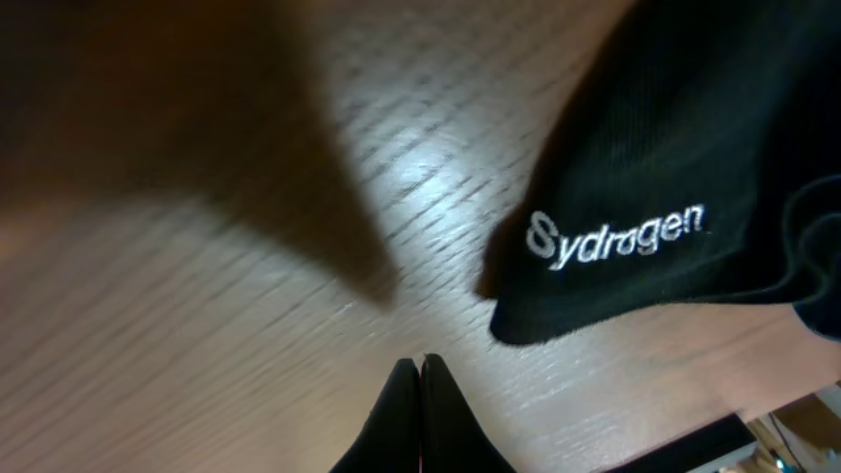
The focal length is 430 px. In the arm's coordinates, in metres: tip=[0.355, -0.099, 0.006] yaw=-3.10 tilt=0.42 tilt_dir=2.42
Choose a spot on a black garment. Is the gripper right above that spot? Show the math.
Black garment: at (687, 184)
Spot straight below the gripper: (393, 325)
Error right in the picture ≈ 0.071 m
Error up in the picture ≈ 0.032 m
Picture right, in the arm's axes = (cos(yaw), sin(yaw)) = (cos(-3.10), sin(-3.10)) = (-0.999, -0.042)
Picture up, in the arm's axes = (-sin(yaw), cos(yaw)) = (0.042, -0.999)
Move = error right * picture right + error up * picture up = 0.071 * (-0.999, -0.042) + 0.032 * (0.042, -0.999) = (-0.070, -0.035) m
Goal = tip + move = (0.355, -0.099) + (-0.070, -0.035) = (0.285, -0.134) m
Length of the move = sqrt((-0.070)^2 + (-0.035)^2) = 0.078 m
Lined up (within 0.02 m)? 0.078 >= 0.02, so no
